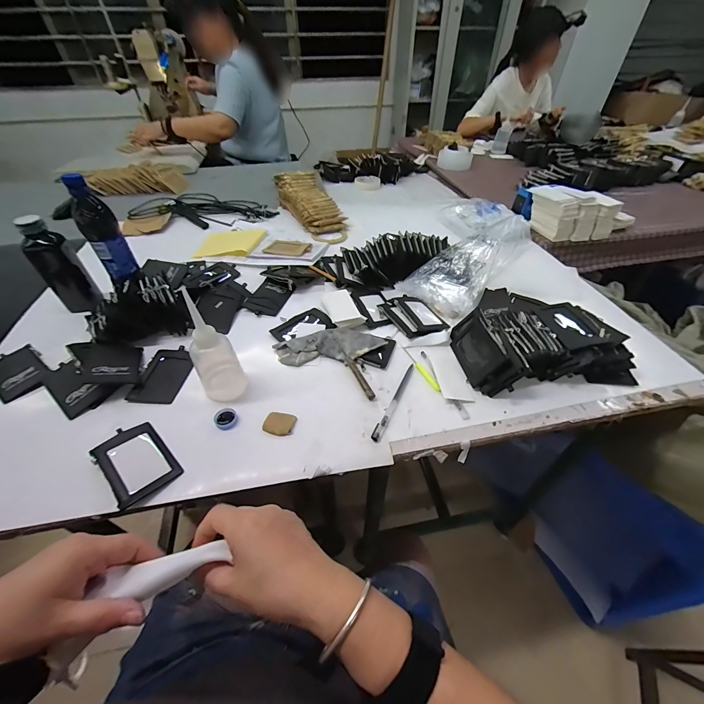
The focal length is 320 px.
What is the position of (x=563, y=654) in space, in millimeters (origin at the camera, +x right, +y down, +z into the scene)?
(606, 869, 918)

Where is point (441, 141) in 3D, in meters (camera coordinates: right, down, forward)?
(0.408, -0.956, 1.453)

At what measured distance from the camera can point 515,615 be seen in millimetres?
993

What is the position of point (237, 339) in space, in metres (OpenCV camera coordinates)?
(-0.211, -0.023, 0.590)

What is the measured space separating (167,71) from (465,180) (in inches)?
64.06

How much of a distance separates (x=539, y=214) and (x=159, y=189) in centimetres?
135.1

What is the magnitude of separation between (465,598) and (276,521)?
1.116m

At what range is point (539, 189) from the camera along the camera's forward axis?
2.918ft

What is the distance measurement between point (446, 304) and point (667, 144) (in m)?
1.660

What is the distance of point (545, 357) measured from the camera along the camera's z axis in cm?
49.1

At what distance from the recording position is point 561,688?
885 millimetres

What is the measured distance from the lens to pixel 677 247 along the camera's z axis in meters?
0.944

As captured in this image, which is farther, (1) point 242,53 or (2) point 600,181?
(1) point 242,53

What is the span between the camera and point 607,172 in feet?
3.755

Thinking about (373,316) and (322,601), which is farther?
(373,316)

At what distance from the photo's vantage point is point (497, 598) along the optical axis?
101.9 cm

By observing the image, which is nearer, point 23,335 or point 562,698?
point 23,335

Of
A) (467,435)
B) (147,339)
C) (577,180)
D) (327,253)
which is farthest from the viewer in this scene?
(577,180)

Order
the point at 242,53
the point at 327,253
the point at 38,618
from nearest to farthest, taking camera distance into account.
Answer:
1. the point at 38,618
2. the point at 327,253
3. the point at 242,53

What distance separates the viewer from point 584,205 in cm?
80.6

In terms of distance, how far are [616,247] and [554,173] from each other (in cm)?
40.6

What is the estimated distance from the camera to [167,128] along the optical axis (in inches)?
56.69

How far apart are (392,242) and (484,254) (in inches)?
8.48
